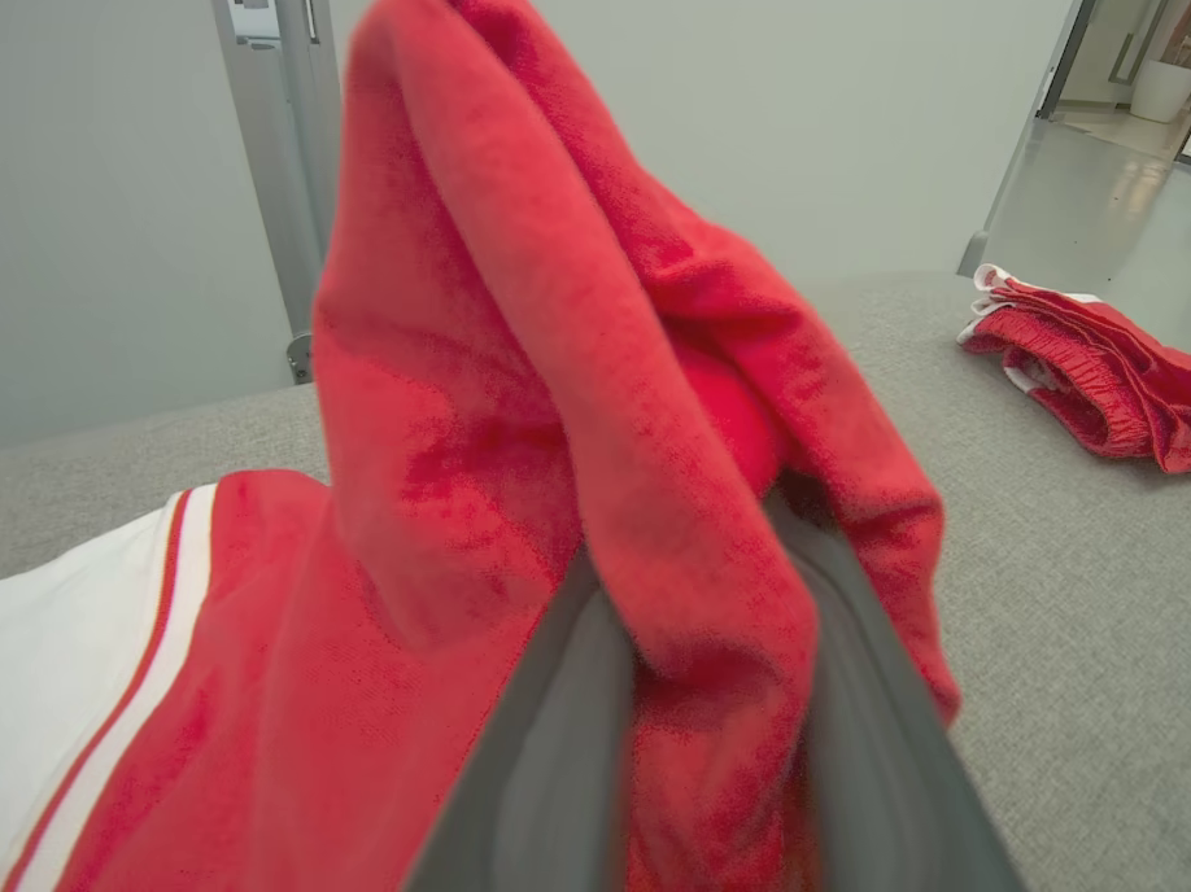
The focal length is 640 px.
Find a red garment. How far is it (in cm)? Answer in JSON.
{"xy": [1144, 401], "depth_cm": 31.4}
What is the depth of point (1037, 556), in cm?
26.0
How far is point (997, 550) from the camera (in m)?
0.260
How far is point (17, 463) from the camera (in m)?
0.235
